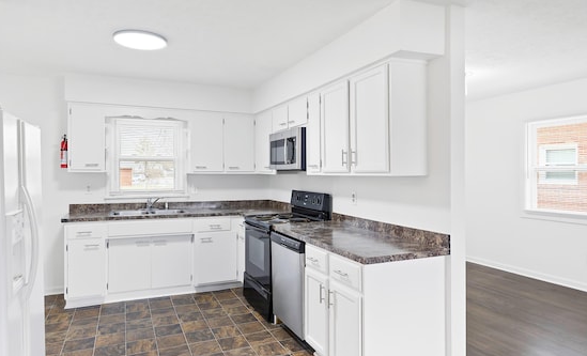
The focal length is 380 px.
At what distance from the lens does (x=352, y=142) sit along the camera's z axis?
290 centimetres

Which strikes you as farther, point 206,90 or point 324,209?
point 206,90

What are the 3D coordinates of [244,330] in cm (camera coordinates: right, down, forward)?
(-43, 132, 319)

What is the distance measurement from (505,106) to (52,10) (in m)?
5.26

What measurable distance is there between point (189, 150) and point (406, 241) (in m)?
2.95

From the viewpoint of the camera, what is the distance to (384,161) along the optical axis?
101 inches

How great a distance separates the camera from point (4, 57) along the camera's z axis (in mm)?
3459

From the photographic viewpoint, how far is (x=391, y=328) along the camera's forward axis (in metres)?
2.22

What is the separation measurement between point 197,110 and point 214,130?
32 centimetres

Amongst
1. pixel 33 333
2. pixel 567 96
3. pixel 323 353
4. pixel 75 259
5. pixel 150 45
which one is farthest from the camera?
pixel 567 96

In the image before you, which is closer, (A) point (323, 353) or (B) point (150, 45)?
(A) point (323, 353)

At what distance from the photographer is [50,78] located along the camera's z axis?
4.17 m

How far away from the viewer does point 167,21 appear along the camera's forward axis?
2.70 m

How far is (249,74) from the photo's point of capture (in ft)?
13.6

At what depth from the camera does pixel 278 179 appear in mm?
4970

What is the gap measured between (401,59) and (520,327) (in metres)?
2.57

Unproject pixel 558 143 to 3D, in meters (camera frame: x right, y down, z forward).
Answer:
(3.27, -0.42, 4.79)

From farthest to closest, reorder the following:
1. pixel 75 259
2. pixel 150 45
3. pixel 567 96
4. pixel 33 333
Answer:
pixel 567 96 → pixel 75 259 → pixel 150 45 → pixel 33 333

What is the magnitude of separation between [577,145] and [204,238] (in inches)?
178

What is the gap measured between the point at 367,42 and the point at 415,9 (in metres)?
0.37

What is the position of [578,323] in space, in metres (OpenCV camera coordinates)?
(2.56, 1.31, 3.44)

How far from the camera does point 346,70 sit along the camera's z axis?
290 cm

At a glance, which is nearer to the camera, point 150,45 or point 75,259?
point 150,45
